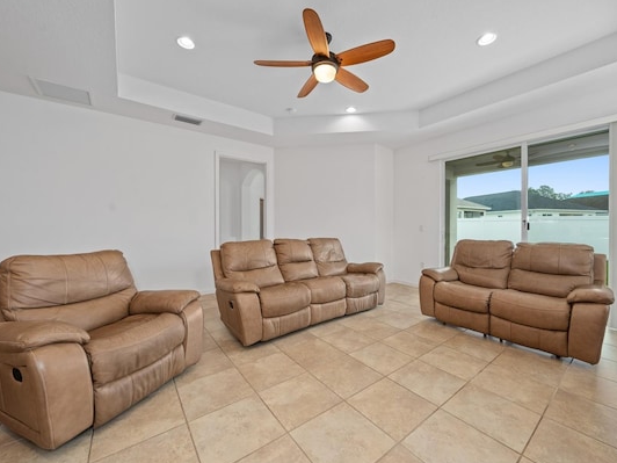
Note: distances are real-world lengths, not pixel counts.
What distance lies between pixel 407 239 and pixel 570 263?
101 inches

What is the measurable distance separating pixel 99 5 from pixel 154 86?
62.1 inches

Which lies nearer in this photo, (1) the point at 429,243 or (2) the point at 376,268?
(2) the point at 376,268

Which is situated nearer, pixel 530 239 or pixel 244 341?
pixel 244 341

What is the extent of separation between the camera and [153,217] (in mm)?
4002

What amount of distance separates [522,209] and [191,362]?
4.27m

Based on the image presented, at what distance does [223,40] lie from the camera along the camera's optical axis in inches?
100

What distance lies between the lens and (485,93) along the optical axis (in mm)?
3149

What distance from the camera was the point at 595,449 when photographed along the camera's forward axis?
4.03ft

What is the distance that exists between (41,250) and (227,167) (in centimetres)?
363

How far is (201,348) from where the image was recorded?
84.0 inches

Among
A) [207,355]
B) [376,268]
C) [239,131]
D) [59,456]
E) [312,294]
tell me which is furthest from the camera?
[239,131]

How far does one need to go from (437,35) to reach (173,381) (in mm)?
3666

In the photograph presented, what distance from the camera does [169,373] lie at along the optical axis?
188 cm

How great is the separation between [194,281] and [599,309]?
476 cm

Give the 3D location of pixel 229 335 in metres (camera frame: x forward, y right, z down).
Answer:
(2.80, -0.81, 1.09)

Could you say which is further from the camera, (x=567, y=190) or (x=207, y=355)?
(x=567, y=190)

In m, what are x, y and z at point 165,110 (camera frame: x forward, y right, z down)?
(3.52, -1.83, -1.56)

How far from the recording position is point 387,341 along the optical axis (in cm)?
250

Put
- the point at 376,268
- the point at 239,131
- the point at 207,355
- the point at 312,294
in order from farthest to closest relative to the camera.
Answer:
the point at 239,131 > the point at 376,268 > the point at 312,294 > the point at 207,355

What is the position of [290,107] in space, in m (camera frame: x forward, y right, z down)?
(3.95, -0.25, -1.87)

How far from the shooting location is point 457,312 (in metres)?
2.67

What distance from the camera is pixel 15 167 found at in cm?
320
